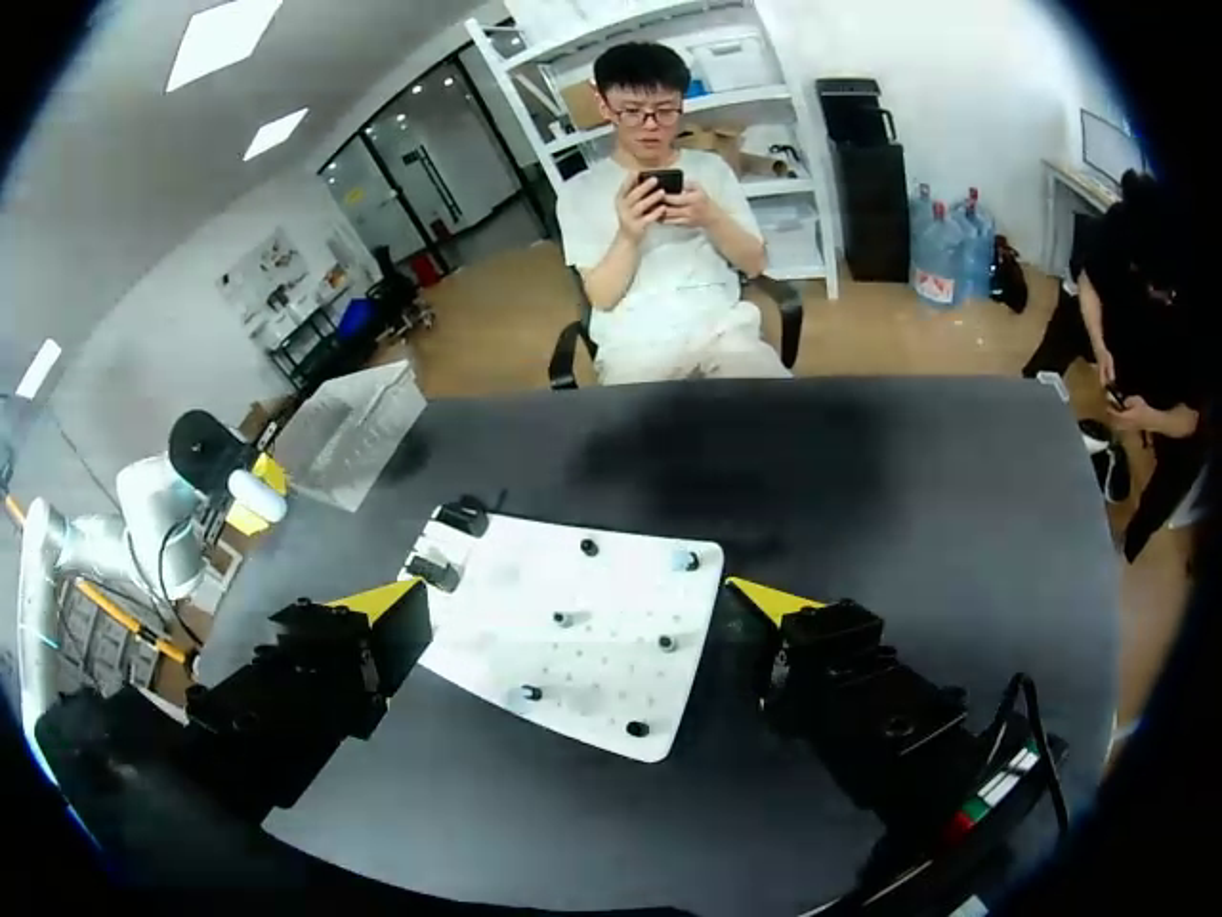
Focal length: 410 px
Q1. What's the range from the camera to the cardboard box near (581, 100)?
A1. 121.7cm

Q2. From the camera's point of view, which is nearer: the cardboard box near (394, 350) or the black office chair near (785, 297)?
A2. The black office chair

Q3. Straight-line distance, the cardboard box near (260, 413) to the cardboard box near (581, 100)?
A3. 348.6cm

